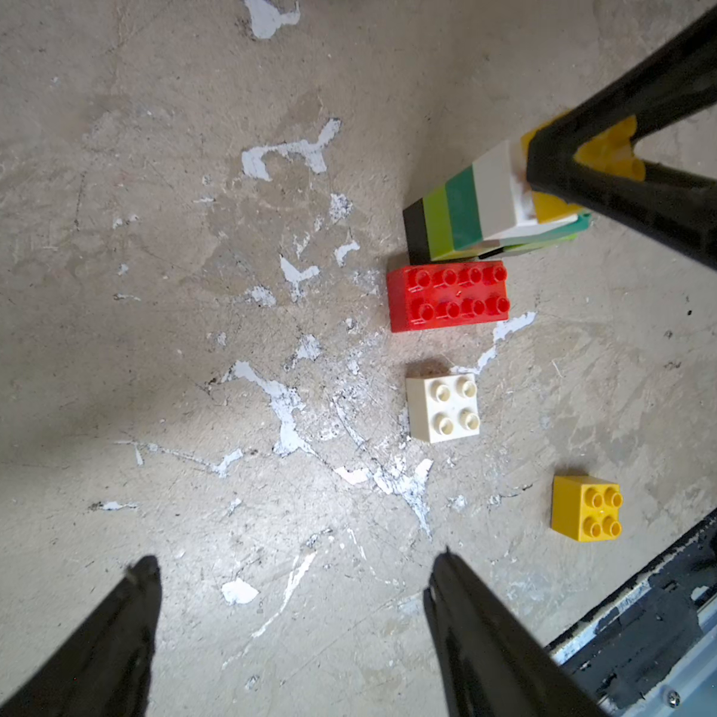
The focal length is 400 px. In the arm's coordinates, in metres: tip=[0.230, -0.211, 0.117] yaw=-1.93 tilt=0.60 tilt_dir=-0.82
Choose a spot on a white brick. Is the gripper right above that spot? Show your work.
White brick: at (442, 407)
Where the gripper would land: (239, 474)
Gap right in the image ≈ 0.103 m
Gap up in the image ≈ 0.030 m
Image right, in the arm's axes = (cos(yaw), sin(yaw)) = (cos(-1.93), sin(-1.93)) = (-0.352, -0.936)
Image up, in the arm's axes = (-sin(yaw), cos(yaw)) = (0.936, -0.352)
Move = gap right * image right + gap up * image up = 0.103 * (-0.352, -0.936) + 0.030 * (0.936, -0.352) = (-0.008, -0.107) m
Goal = tip + move = (0.230, -0.211) + (-0.008, -0.107) = (0.222, -0.318) m
Length of the move = sqrt((-0.008)^2 + (-0.107)^2) = 0.107 m
Lined up (within 0.02 m)? 0.107 >= 0.02, so no
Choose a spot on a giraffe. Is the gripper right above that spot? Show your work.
Giraffe: at (469, 213)
Where the gripper would land: (239, 474)
Gap right in the image ≈ 0.093 m
Gap up in the image ≈ 0.113 m
Image right, in the arm's axes = (cos(yaw), sin(yaw)) = (cos(-1.93), sin(-1.93)) = (-0.352, -0.936)
Image up, in the arm's axes = (-sin(yaw), cos(yaw)) = (0.936, -0.352)
Move = gap right * image right + gap up * image up = 0.093 * (-0.352, -0.936) + 0.113 * (0.936, -0.352) = (0.073, -0.127) m
Goal = tip + move = (0.230, -0.211) + (0.073, -0.127) = (0.303, -0.338) m
Length of the move = sqrt(0.073^2 + (-0.127)^2) = 0.146 m
Lined up (within 0.02 m)? 0.146 >= 0.02, so no
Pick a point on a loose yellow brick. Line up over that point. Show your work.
Loose yellow brick: at (585, 509)
Where the gripper would land: (239, 474)
Gap right in the image ≈ 0.203 m
Gap up in the image ≈ -0.028 m
Image right, in the arm's axes = (cos(yaw), sin(yaw)) = (cos(-1.93), sin(-1.93)) = (-0.352, -0.936)
Image up, in the arm's axes = (-sin(yaw), cos(yaw)) = (0.936, -0.352)
Move = gap right * image right + gap up * image up = 0.203 * (-0.352, -0.936) + (-0.028) * (0.936, -0.352) = (-0.098, -0.180) m
Goal = tip + move = (0.230, -0.211) + (-0.098, -0.180) = (0.132, -0.391) m
Length of the move = sqrt((-0.098)^2 + (-0.180)^2) = 0.205 m
Already lined up (within 0.02 m)? 0.205 >= 0.02, so no
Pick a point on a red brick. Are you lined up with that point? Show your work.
Red brick: at (448, 297)
Where the gripper would land: (239, 474)
Gap right in the image ≈ 0.107 m
Gap up in the image ≈ 0.085 m
Image right, in the arm's axes = (cos(yaw), sin(yaw)) = (cos(-1.93), sin(-1.93)) = (-0.352, -0.936)
Image up, in the arm's axes = (-sin(yaw), cos(yaw)) = (0.936, -0.352)
Move = gap right * image right + gap up * image up = 0.107 * (-0.352, -0.936) + 0.085 * (0.936, -0.352) = (0.042, -0.130) m
Goal = tip + move = (0.230, -0.211) + (0.042, -0.130) = (0.272, -0.341) m
Length of the move = sqrt(0.042^2 + (-0.130)^2) = 0.137 m
Lined up (within 0.02 m)? 0.137 >= 0.02, so no
